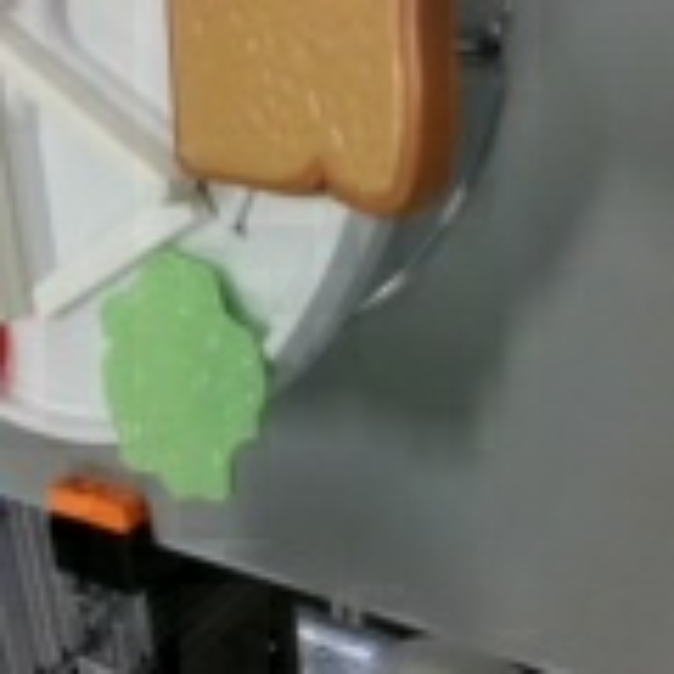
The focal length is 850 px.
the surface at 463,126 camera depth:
0.280 metres
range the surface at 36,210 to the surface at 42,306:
0.030 metres
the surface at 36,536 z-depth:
0.630 metres
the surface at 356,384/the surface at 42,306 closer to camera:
The surface at 42,306
